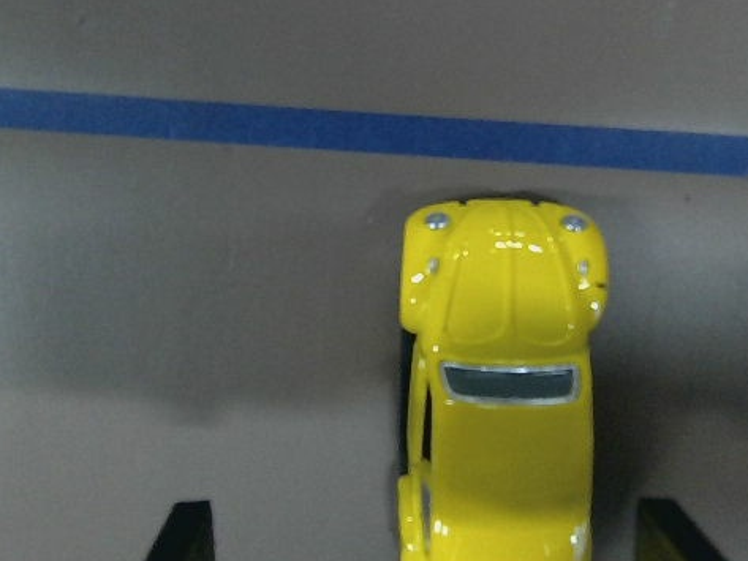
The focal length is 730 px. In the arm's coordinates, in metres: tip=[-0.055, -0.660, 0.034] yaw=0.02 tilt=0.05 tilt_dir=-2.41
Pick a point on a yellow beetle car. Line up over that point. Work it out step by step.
Yellow beetle car: at (505, 275)
Spot straight below the gripper: (426, 499)
Error right in the image ≈ 0.017 m
Error up in the image ≈ 0.051 m
Image right, in the arm's axes = (cos(yaw), sin(yaw)) = (cos(0.02), sin(0.02)) = (1.000, 0.020)
Image up, in the arm's axes = (-sin(yaw), cos(yaw)) = (-0.020, 1.000)
Move = error right · image right + error up · image up = 0.017 · (1.000, 0.020) + 0.051 · (-0.020, 1.000) = (0.016, 0.051) m
Target = tip + move = (-0.055, -0.660) + (0.016, 0.051) = (-0.039, -0.609) m
Length of the move = √(0.016² + 0.051²) = 0.053 m
Already lined up (within 0.02 m)? 0.053 ≥ 0.02, so no
